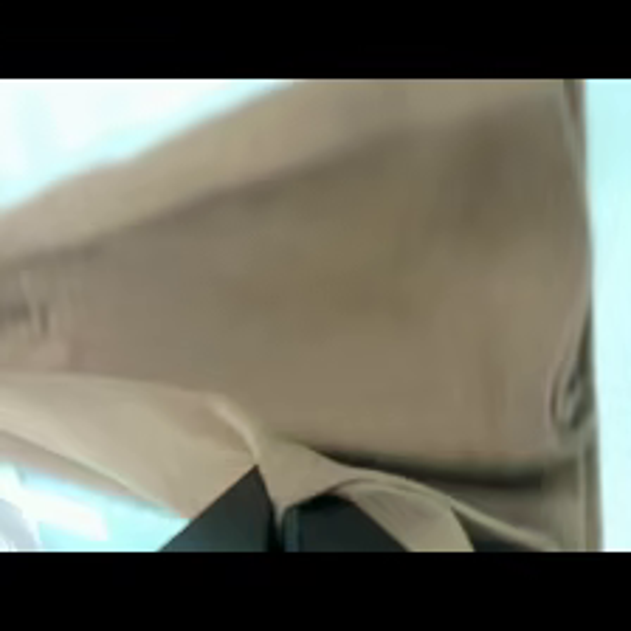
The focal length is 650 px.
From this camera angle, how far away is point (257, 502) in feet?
0.511

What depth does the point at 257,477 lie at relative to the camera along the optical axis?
0.174 metres
